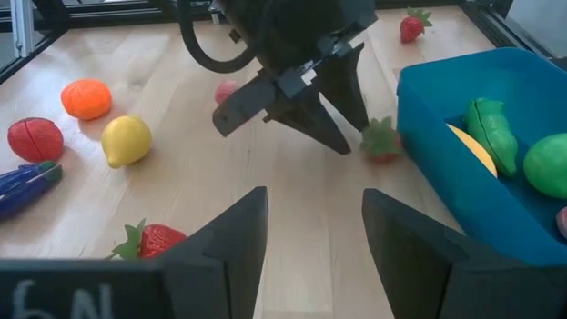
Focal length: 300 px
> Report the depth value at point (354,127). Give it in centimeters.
~31 cm
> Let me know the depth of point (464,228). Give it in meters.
~0.23 m
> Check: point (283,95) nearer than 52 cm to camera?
yes
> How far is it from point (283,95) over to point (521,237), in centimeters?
~18 cm
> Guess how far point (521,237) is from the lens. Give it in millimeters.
~174 mm
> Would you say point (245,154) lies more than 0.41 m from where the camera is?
no
